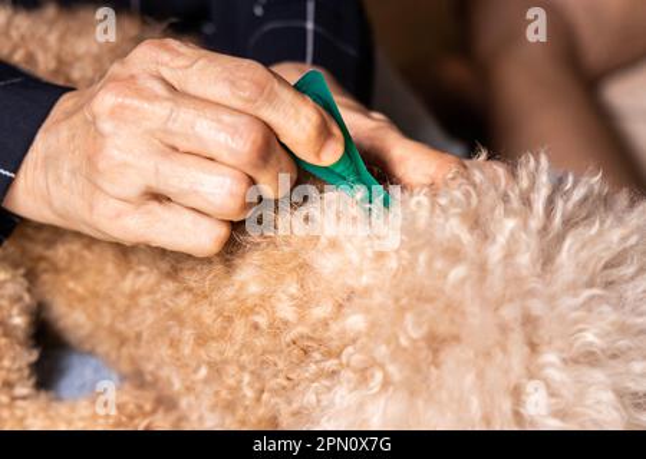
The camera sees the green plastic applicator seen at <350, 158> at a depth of 52.1 cm.
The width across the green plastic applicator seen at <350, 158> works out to 2.4 cm.
